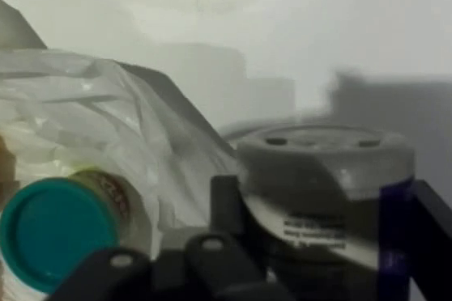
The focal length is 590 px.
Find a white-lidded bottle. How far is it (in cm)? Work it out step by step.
Location: (327, 173)
Endpoints: (262, 230), (405, 236)
Span in pixels = √((405 − 262)² + (236 − 230)²) = 143 px
Physical span ≈ 3.5 cm
Depth = focal length × physical span / span in pixels = 590 × 3.5 / 143 = 14.4 cm
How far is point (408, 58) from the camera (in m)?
0.262
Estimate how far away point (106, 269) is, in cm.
11.4
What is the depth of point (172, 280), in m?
0.120
